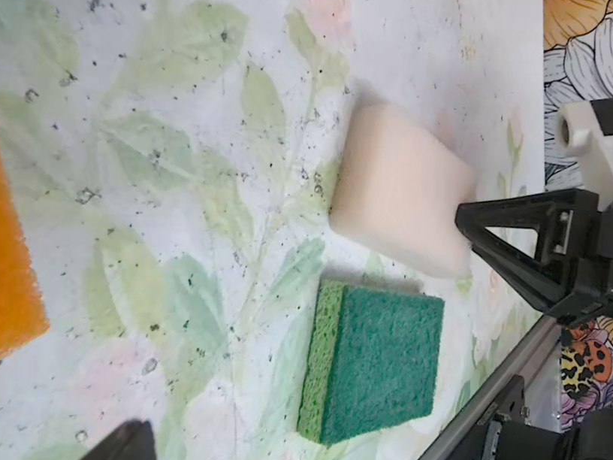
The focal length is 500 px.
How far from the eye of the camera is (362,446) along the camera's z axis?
31.0 cm

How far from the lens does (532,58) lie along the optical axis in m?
0.549

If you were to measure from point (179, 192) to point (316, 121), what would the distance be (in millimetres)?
85

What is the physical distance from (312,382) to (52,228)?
0.140m

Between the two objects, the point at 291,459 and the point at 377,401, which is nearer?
the point at 291,459

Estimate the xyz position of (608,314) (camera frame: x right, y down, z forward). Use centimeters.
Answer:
(18.0, 4.8, 28.2)

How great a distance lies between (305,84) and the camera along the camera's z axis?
0.821 ft

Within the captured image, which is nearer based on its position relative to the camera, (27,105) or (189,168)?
(27,105)

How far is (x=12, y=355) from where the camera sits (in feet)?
0.549

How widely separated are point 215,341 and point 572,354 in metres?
0.653

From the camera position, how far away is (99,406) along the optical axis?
18.8cm

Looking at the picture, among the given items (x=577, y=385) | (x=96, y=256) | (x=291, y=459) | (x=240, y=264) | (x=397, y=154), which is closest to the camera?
(x=96, y=256)

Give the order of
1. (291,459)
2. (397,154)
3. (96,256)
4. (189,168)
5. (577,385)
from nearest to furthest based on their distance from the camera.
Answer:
(96,256) → (189,168) → (291,459) → (397,154) → (577,385)

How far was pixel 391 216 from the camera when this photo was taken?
28.2cm

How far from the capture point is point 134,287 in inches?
7.57

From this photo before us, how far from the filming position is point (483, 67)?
42.8 cm

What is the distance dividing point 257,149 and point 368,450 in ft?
0.614

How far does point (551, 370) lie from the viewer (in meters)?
0.653

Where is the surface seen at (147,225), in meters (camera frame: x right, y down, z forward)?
(-0.054, -0.003, 0.194)

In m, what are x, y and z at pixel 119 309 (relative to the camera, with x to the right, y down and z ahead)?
(-0.060, 0.023, 0.190)

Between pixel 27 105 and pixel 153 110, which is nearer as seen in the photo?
pixel 27 105

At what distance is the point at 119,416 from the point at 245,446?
6.5 cm

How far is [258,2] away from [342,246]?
4.93 inches
